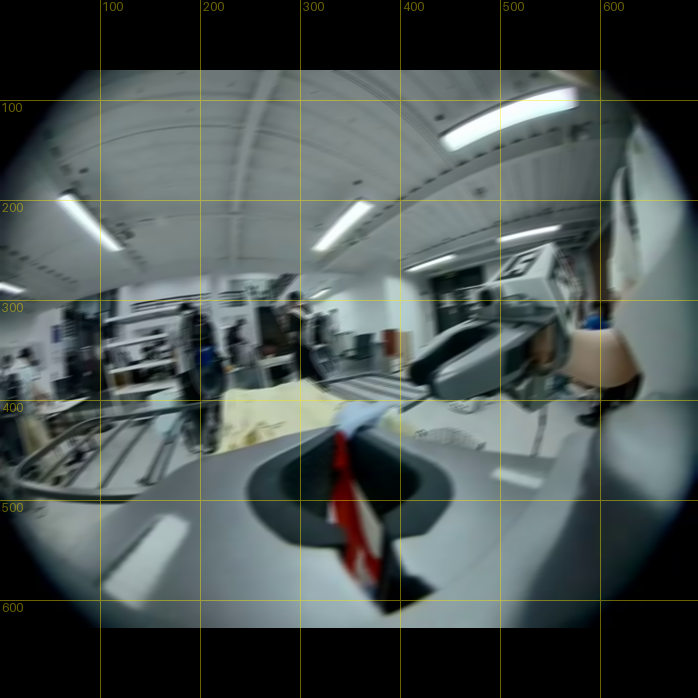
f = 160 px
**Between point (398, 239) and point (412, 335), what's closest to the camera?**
Pretty sure it's point (398, 239).

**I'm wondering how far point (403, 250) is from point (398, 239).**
I'd say 2.1 ft.

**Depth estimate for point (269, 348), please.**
Somewhere near 8.9 ft.

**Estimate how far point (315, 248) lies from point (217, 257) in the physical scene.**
Straight line: 6.9 ft.

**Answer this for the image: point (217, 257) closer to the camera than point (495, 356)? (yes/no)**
no

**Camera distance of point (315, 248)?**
That's 7.8 ft.

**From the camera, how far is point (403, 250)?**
About 11.7 ft.

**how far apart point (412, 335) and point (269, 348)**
12.6 ft or so.

